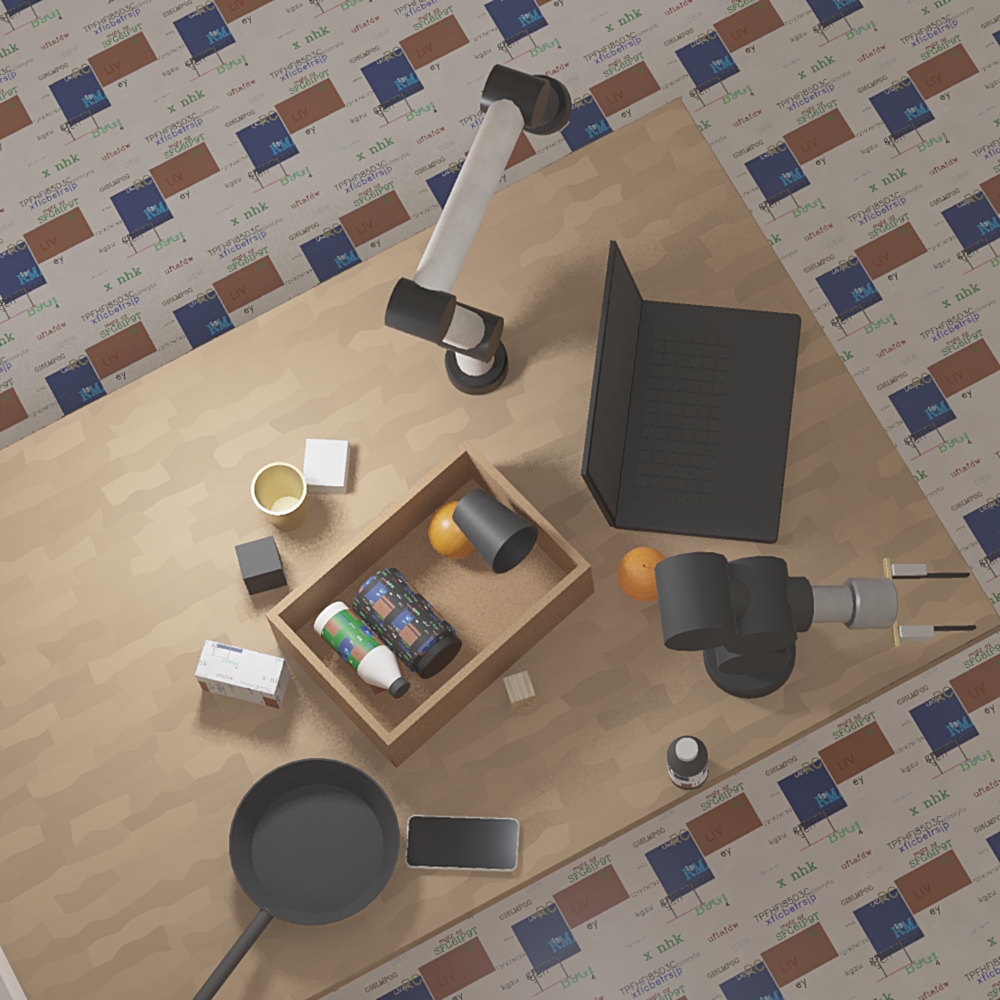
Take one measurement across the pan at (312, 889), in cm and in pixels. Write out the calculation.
Real span ≈ 19.2 cm
Edge pixels: (234, 873), (369, 902)
Apparent span = √((369 − 234)² + (902 − 873)²) = 138 px
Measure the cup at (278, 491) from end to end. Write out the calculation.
Real span ≈ 9.6 cm
Edge pixels: (277, 463), (280, 529)
Apparent span = √((280 − 277)² + (529 − 463)²) = 66 px
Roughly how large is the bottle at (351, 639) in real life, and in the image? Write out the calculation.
Real span ≈ 16.7 cm
Edge pixels: (323, 611), (404, 692)
Apparent span = √((404 − 323)² + (692 − 611)²) = 115 px
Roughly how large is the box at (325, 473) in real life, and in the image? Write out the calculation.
Real span ≈ 7.7 cm
Edge pixels: (325, 492), (327, 440)
Apparent span = √((327 − 325)² + (492 − 440)²) = 52 px
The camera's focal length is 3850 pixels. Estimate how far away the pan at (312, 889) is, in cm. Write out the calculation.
Depth = focal length × real span / apparent span = 3850 × 19.2 / 138 = 535.7 cm
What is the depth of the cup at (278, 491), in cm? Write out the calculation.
Depth = focal length × real span / apparent span = 3850 × 9.6 / 66 = 560.0 cm
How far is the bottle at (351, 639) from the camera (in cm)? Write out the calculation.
Depth = focal length × real span / apparent span = 3850 × 16.7 / 115 = 559.1 cm
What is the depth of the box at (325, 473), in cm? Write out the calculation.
Depth = focal length × real span / apparent span = 3850 × 7.7 / 52 = 570.1 cm
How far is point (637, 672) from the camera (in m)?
5.446
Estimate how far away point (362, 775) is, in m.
5.380
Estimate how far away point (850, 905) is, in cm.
593.2
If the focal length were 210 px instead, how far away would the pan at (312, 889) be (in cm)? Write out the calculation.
Depth = focal length × real span / apparent span = 210 × 19.2 / 138 = 29.2 cm
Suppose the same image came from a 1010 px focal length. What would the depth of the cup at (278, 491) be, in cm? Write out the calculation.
Depth = focal length × real span / apparent span = 1010 × 9.6 / 66 = 146.9 cm
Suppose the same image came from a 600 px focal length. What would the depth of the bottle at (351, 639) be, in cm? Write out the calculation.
Depth = focal length × real span / apparent span = 600 × 16.7 / 115 = 87.1 cm
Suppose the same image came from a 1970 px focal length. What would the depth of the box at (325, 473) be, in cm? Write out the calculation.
Depth = focal length × real span / apparent span = 1970 × 7.7 / 52 = 291.7 cm
